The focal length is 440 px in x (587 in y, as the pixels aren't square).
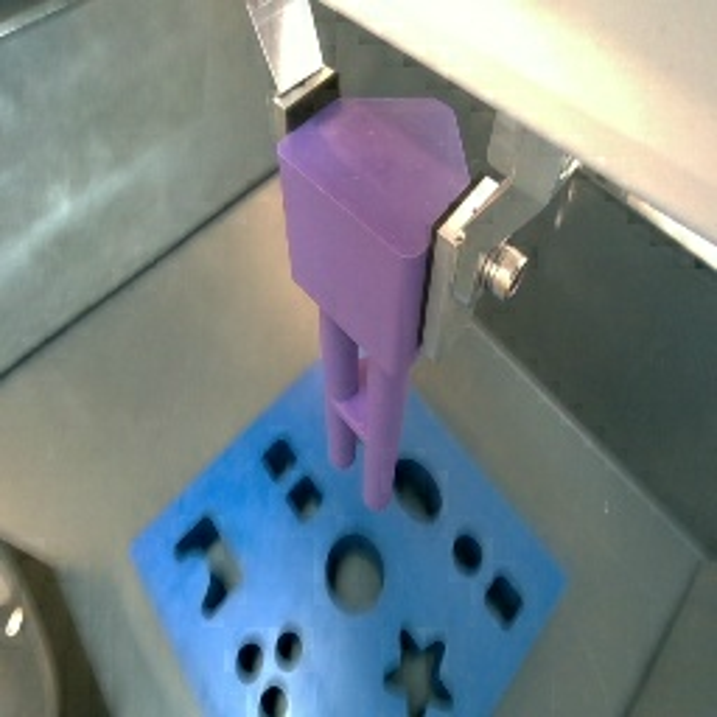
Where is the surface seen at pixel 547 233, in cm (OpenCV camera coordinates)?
(15.9, -7.5, 35.1)

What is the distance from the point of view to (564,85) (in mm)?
70

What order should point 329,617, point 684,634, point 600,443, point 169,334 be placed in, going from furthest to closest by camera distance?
point 169,334, point 600,443, point 684,634, point 329,617

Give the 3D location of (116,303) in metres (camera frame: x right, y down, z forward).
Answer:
(-0.259, -0.045, 0.480)

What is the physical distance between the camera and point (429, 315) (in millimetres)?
125

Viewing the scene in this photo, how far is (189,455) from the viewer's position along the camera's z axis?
1.336 feet

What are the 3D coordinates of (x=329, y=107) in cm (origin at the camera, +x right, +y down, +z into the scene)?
(-0.7, -6.1, 14.0)

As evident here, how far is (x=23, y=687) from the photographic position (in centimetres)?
32.5

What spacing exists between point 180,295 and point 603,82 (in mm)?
476

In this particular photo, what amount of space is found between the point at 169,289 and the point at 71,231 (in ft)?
0.353

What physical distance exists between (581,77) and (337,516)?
295 mm

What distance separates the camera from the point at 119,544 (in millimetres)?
374

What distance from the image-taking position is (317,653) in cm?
29.4

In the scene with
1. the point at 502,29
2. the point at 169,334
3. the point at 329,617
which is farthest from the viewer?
the point at 169,334

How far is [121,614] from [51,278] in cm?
27.4

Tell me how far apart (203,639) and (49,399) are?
26.6 cm

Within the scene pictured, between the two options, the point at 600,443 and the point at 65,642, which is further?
the point at 600,443

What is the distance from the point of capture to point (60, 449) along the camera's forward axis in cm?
41.0

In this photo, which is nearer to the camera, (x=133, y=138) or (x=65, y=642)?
(x=65, y=642)

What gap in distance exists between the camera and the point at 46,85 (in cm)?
43.8

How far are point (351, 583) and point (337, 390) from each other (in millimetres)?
206

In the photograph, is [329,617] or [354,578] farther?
[354,578]

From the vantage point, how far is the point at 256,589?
12.25 inches
